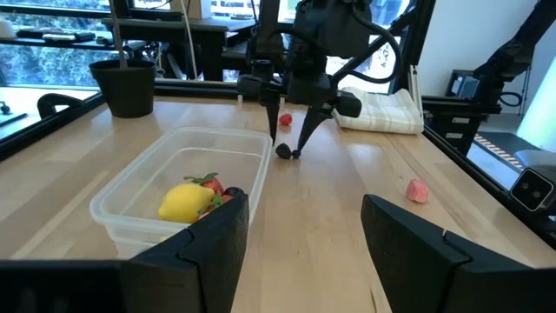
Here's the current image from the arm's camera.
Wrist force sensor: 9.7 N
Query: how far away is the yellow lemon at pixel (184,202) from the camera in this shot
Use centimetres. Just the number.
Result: 28.4
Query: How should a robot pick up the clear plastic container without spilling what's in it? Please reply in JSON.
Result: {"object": "clear plastic container", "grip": "hold the rim or opposite sides gently", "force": "light, so the thin walls don't bend", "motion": "lift slowly and keep it level"}
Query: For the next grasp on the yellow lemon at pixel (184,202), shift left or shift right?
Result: left
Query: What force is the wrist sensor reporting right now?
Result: The wrist force sensor reads 9.7 N.
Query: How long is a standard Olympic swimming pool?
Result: A standard Olympic swimming pool is 50 metres long.
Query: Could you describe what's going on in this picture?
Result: A robot's black gripper fingers frame a workspace with a clear plastic container holding a yellow lemon-like item and some red and dark pieces. Another robot arm reaches down near a small dark object further back, and a few small reddish items lie around. A dark pot, a folded pale cloth and large windows are in the background.
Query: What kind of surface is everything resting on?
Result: A light wooden tabletop
